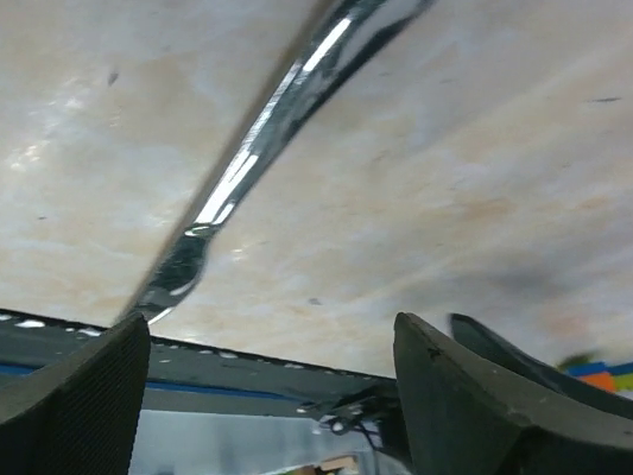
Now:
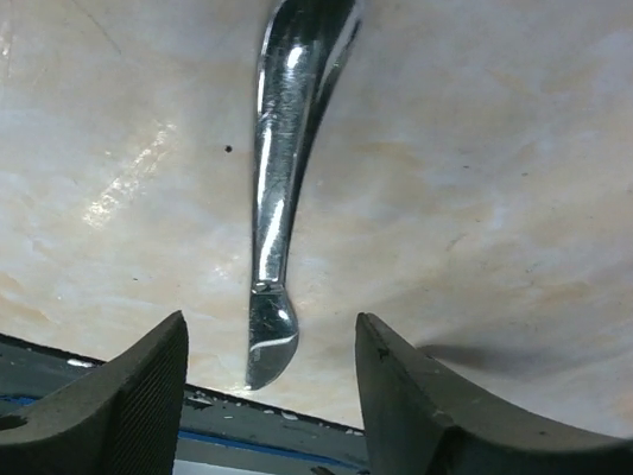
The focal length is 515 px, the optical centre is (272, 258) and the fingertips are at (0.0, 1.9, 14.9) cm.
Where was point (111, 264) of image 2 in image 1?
[10, 202]
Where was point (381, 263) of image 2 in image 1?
[307, 186]
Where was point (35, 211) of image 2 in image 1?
out of view
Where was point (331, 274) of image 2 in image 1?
[258, 202]
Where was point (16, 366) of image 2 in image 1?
out of view
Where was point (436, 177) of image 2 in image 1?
[356, 86]
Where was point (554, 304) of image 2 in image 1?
[477, 222]
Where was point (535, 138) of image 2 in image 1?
[455, 39]
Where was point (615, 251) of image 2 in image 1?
[535, 163]
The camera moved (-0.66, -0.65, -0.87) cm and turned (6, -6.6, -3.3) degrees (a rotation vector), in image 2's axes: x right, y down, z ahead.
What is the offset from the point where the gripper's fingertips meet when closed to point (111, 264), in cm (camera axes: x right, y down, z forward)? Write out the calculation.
Same point in image 1: (10, 202)
Lens distortion: small
With the camera's turn undone = (10, 202) rotated by (-6, 6.6, 3.3) degrees = (84, 245)
Parallax in x = 84 - 111 = -27 px
Pixels from centre = 84 - 272 = -188 px
Depth = (focal length * move right - pixels from centre * move ahead) / parallax = (515 * (-0.66) - (-188) * (-0.87)) / (-27) = (-339.9 - 163.56) / (-27) = -503.46 / (-27) = 18.6 cm
Right of the camera = (x - centre x) * depth / focal length = (111 - 272) * 18.6 / 515 = -5.8 cm
Down from the camera = (y - centre y) * depth / focal length = (264 - 258) * 18.6 / 515 = 0.2 cm
From the fingertips = (right, down, depth) - fingertips = (-5.8, 0.2, 18.6) - (0.0, 1.9, 14.9) = (-5.8, -1.7, 3.7) cm
Would closing now pinch that exact spot? no
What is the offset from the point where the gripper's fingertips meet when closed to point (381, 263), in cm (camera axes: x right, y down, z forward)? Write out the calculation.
Same point in image 1: (307, 186)
Lens distortion: small
With the camera's turn undone = (307, 186) rotated by (-6, 6.6, 3.3) degrees = (369, 244)
Parallax in y = 244 - 263 = -19 px
Pixels from centre = 244 - 258 = -14 px
Depth = (focal length * move down - pixels from centre * move ahead) / parallax = (515 * (-0.65) - (-14) * (-0.87)) / (-19) = (-334.75 - 12.18) / (-19) = -346.93 / (-19) = 18.3 cm
Right of the camera = (x - centre x) * depth / focal length = (381 - 272) * 18.3 / 515 = 3.9 cm
Down from the camera = (y - centre y) * depth / focal length = (263 - 258) * 18.3 / 515 = 0.2 cm
From the fingertips = (right, down, depth) - fingertips = (3.9, 0.2, 18.3) - (0.0, 1.9, 14.9) = (3.9, -1.7, 3.4) cm
Would closing now pinch that exact spot? no
